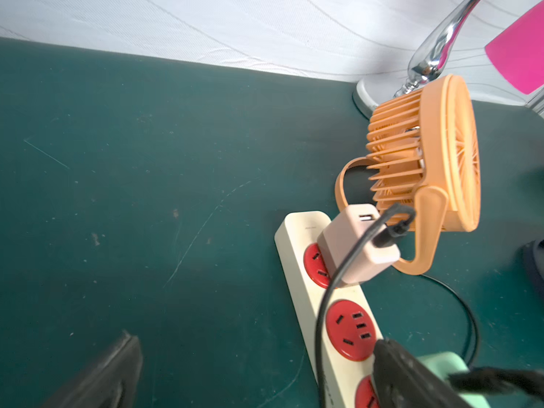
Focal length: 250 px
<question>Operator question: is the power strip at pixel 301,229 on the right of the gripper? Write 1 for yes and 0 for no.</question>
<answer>1</answer>
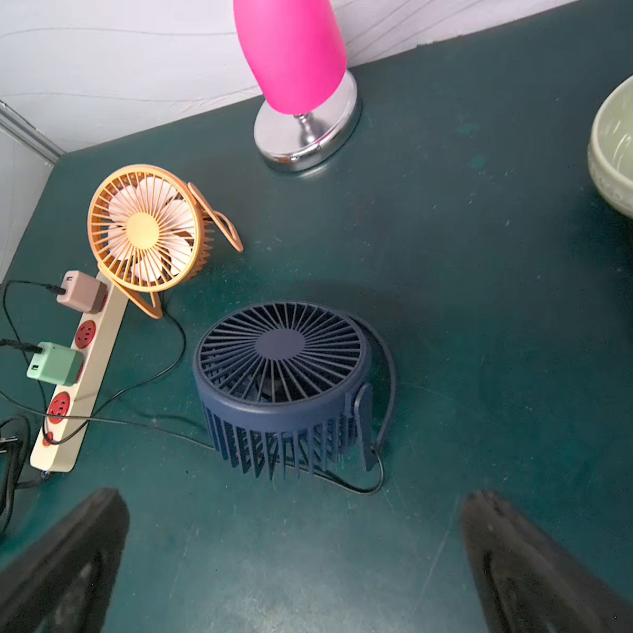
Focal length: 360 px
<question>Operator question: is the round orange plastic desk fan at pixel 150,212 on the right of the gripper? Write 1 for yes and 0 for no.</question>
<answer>0</answer>
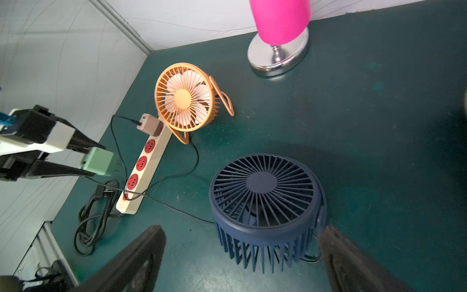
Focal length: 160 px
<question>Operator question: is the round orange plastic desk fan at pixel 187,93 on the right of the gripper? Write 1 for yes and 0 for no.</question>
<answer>0</answer>
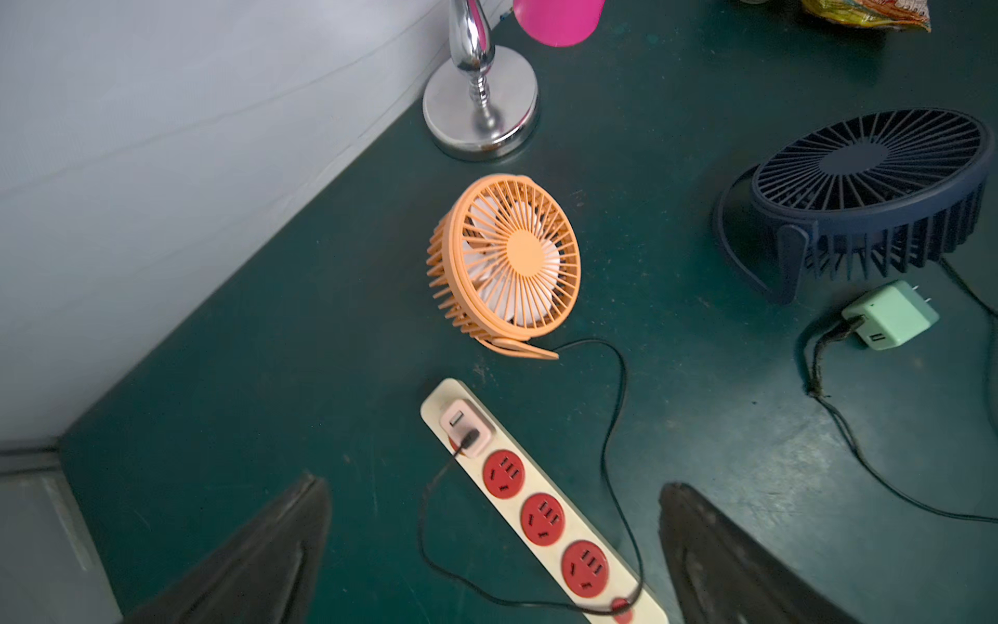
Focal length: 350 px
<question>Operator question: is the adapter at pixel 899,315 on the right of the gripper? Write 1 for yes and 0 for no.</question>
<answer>1</answer>
